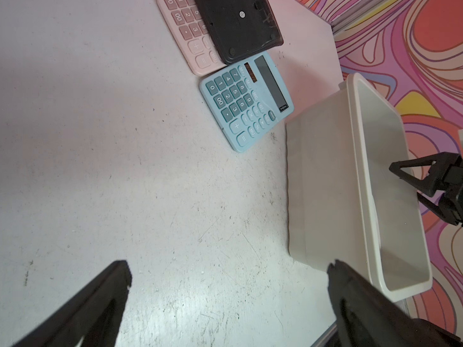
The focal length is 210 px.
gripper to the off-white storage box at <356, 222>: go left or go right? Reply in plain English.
The lateral correction needed for the off-white storage box at <356, 222> is to the right.
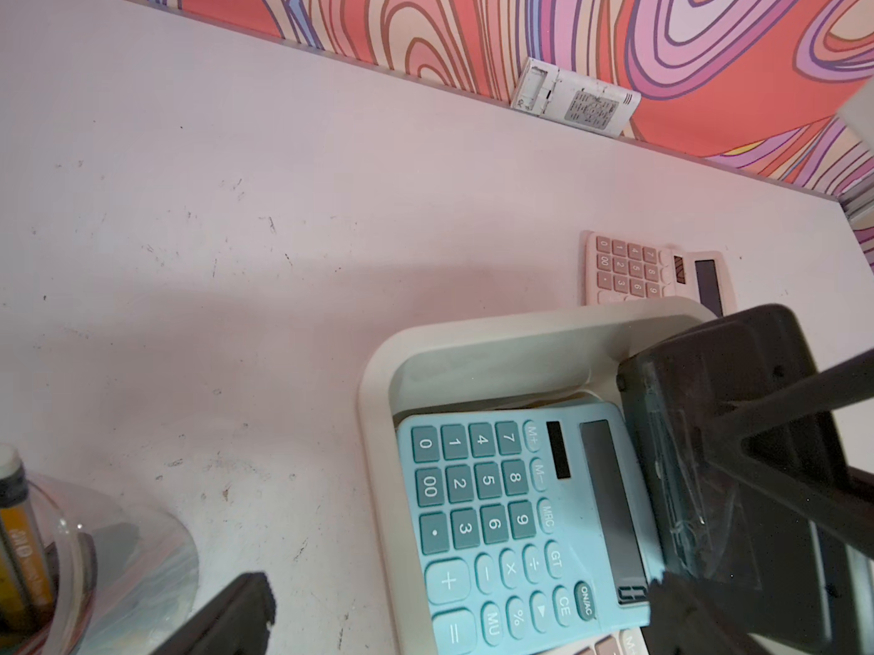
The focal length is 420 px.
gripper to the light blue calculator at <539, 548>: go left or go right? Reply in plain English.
The lateral correction needed for the light blue calculator at <539, 548> is to the right.
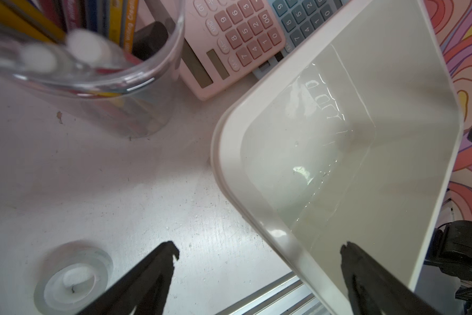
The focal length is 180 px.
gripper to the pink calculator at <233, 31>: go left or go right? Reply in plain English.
The lateral correction needed for the pink calculator at <233, 31> is to the left.
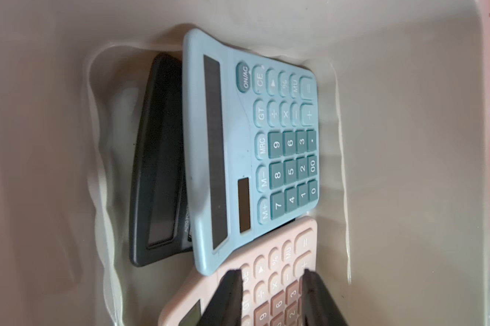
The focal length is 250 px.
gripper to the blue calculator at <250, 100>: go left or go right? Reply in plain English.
The lateral correction needed for the blue calculator at <250, 100> is to the left.
